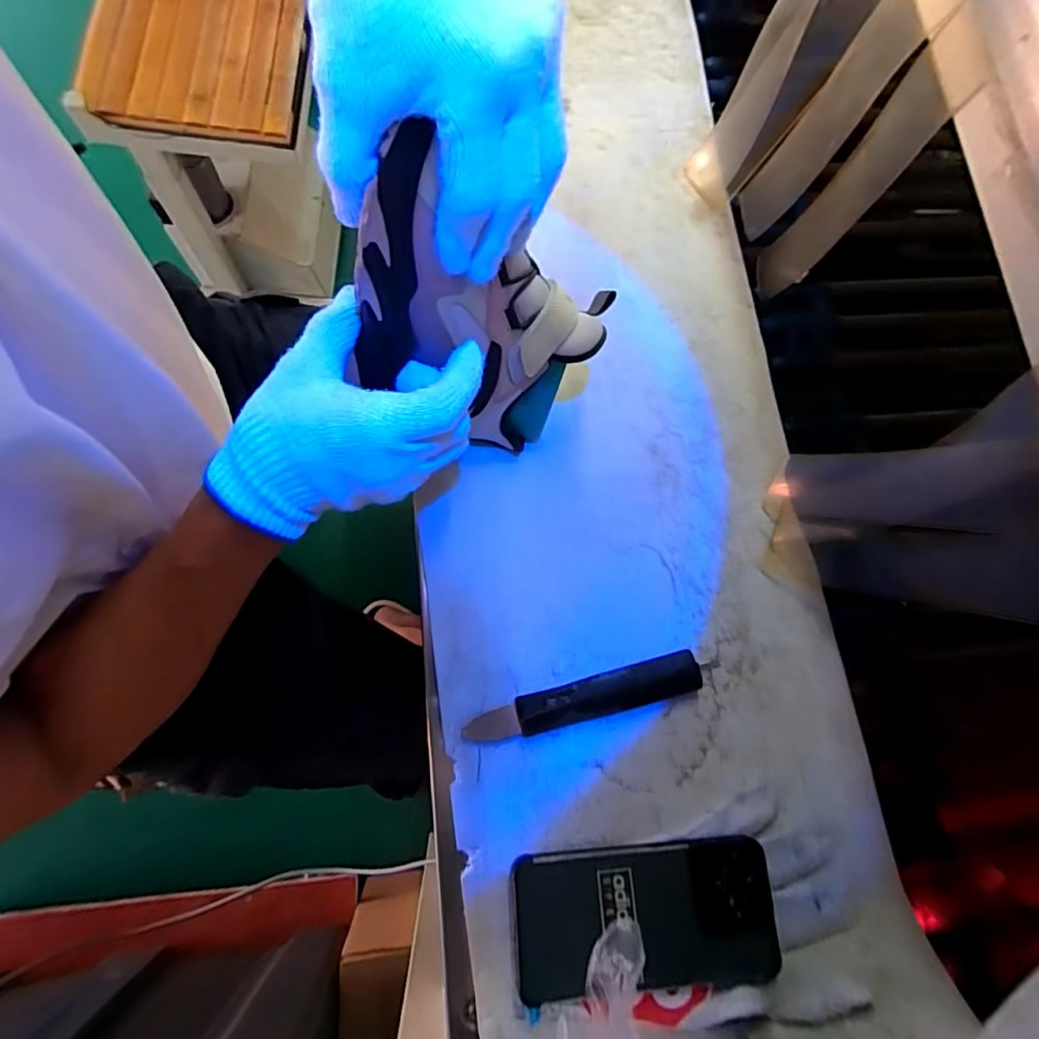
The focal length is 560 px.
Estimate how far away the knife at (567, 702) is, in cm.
39.2
